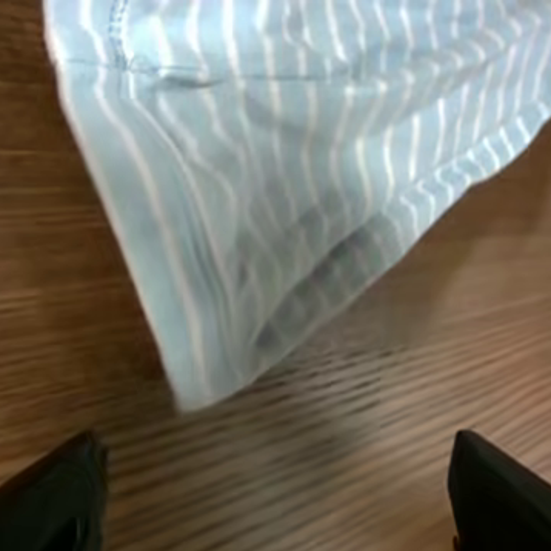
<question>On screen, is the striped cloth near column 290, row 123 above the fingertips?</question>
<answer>yes</answer>
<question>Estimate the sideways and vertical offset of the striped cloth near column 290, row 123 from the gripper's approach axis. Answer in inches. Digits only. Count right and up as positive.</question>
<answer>0.1, 1.9</answer>
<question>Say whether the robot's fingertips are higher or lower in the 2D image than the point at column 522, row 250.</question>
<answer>lower</answer>
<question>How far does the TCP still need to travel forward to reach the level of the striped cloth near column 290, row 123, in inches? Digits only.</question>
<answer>3.4</answer>
